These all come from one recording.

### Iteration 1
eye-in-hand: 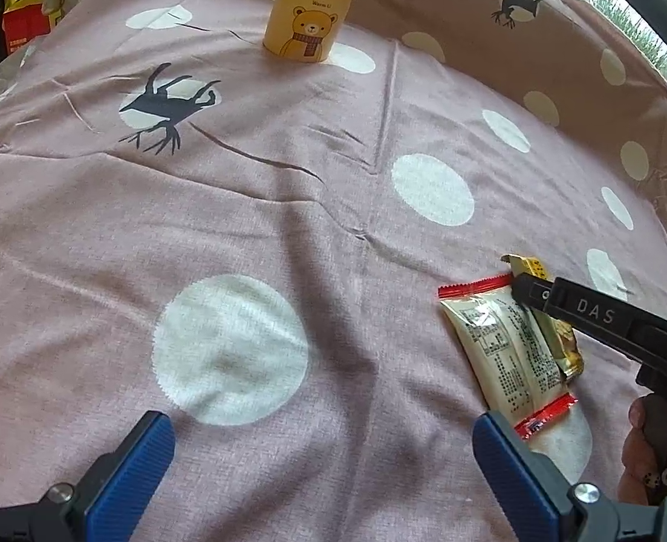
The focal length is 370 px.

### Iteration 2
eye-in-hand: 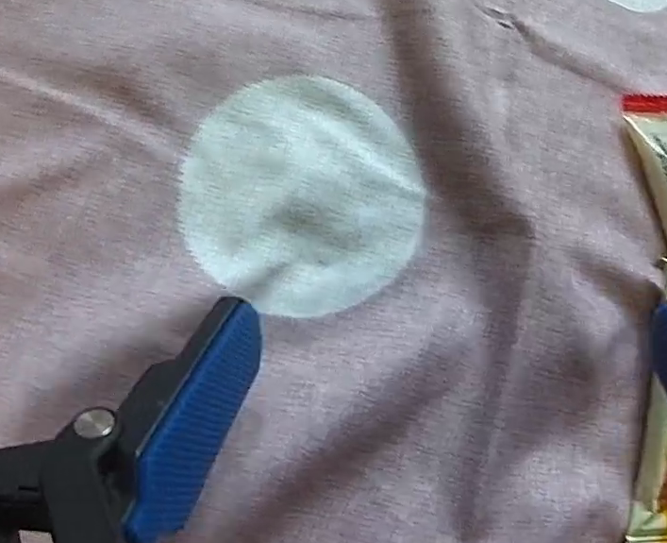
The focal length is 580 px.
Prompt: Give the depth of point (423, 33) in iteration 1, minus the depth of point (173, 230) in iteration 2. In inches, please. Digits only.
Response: 11.5

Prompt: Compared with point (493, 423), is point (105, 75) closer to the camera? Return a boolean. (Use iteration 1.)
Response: false

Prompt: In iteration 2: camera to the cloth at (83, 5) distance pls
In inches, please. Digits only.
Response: 5.9

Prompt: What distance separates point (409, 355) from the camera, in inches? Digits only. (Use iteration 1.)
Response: 6.9

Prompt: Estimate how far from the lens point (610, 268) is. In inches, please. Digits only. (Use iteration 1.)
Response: 11.7

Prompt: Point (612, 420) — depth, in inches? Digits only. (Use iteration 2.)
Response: 5.9

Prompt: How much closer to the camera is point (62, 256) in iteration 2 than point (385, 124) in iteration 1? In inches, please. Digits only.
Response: 5.4

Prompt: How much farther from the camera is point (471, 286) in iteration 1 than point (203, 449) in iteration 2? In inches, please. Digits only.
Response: 4.4

